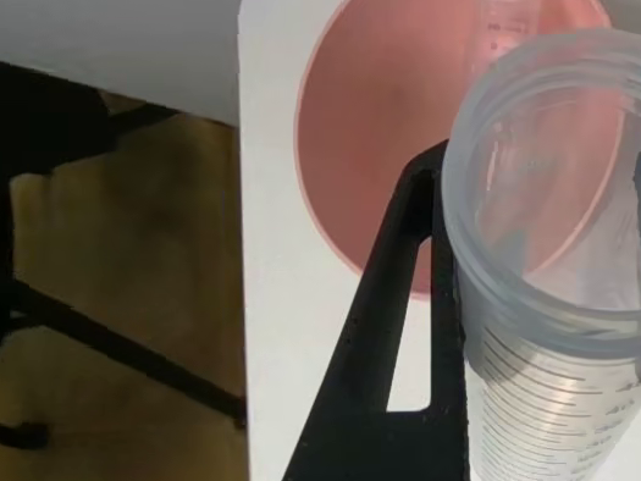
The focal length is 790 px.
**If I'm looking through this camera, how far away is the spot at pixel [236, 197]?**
Somewhere near 155.7 cm.

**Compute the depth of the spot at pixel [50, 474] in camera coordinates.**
Estimated at 184.8 cm.

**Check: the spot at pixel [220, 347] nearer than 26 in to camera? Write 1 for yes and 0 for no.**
0

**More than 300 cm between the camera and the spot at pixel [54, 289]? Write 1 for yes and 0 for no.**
0

